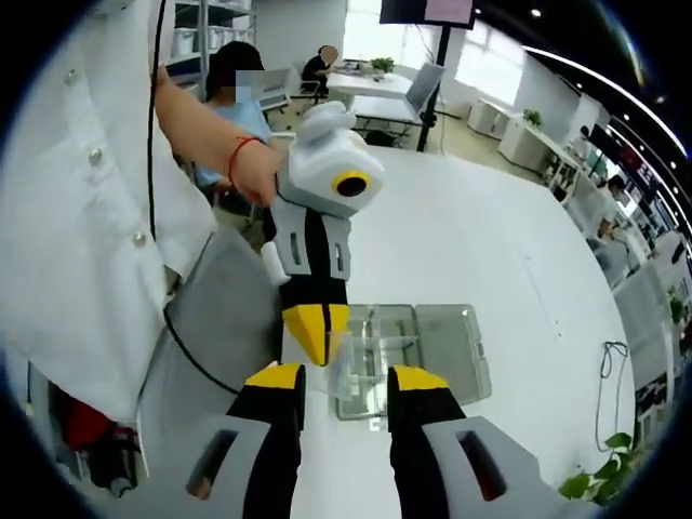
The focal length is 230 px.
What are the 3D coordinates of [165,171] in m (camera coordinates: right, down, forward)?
(-0.179, -0.092, 0.160)

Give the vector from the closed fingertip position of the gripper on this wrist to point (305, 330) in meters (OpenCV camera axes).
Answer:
(-0.032, -0.016, 0.026)

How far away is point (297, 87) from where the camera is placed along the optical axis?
8.647 feet

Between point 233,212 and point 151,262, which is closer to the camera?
point 151,262

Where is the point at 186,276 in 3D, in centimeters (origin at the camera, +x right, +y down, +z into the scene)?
(-16.7, 1.2, 19.7)

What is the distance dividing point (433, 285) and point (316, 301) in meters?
0.299

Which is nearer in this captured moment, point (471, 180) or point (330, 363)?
point (330, 363)

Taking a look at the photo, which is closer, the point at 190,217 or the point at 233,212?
the point at 190,217

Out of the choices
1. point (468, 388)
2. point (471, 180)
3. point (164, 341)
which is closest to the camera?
point (164, 341)

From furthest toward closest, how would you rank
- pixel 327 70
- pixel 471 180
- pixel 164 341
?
1. pixel 327 70
2. pixel 471 180
3. pixel 164 341

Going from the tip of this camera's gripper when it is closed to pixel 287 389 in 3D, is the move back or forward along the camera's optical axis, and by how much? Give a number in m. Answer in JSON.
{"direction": "back", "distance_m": 0.048}

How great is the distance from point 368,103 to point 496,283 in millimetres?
831

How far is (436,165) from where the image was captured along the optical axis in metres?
0.684

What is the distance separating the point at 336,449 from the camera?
0.763 ft

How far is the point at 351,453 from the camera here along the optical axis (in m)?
0.229

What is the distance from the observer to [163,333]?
172mm

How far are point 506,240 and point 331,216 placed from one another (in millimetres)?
528

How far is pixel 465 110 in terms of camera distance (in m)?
3.512

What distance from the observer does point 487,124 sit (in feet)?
10.543

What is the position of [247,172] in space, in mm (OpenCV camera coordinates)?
(-97, -90, 196)

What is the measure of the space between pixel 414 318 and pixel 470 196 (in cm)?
48.5

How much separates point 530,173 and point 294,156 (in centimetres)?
425.7

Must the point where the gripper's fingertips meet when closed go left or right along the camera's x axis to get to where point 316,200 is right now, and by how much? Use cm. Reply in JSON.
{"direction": "left", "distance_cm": 2.7}

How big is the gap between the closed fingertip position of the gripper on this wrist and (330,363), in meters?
0.035

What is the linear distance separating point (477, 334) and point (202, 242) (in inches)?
16.20

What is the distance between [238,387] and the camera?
0.225m

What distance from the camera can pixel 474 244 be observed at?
47.4 cm
